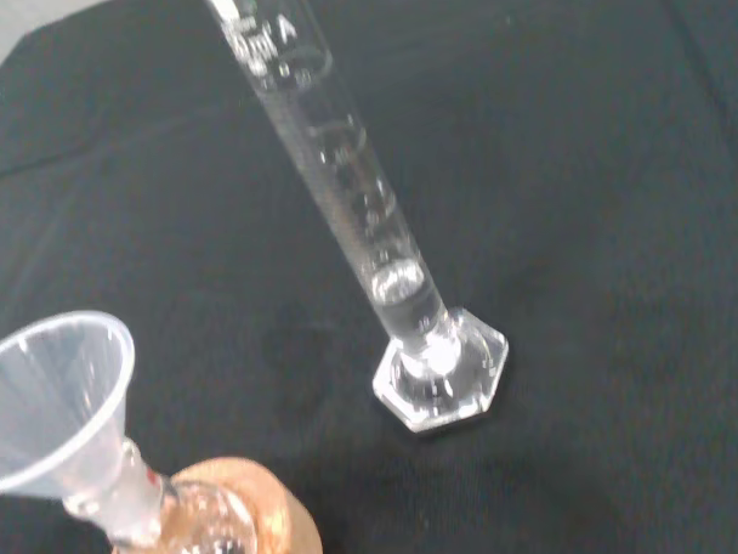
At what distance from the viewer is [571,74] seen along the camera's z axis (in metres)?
0.438

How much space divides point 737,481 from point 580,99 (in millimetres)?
240

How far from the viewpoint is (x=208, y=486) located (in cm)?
27.2

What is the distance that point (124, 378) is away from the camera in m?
0.207

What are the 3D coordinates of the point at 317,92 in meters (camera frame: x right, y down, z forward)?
(-0.015, -0.055, 0.221)

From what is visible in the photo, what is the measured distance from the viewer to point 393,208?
26.2cm

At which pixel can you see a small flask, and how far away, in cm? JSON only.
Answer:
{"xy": [204, 544], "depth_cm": 26.1}

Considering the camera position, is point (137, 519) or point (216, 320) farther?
point (216, 320)

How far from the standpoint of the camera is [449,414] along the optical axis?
12.04 inches

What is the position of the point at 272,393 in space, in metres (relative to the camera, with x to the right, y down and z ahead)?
(-0.046, 0.056, 0.354)

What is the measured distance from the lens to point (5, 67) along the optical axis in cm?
83.9

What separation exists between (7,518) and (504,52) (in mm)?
389

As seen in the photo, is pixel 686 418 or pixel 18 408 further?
pixel 686 418

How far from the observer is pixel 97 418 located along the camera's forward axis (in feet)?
0.654

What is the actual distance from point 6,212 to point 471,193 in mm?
390

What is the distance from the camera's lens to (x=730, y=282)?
0.303 meters

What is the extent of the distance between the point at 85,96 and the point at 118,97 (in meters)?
0.049

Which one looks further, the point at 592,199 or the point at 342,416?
the point at 592,199
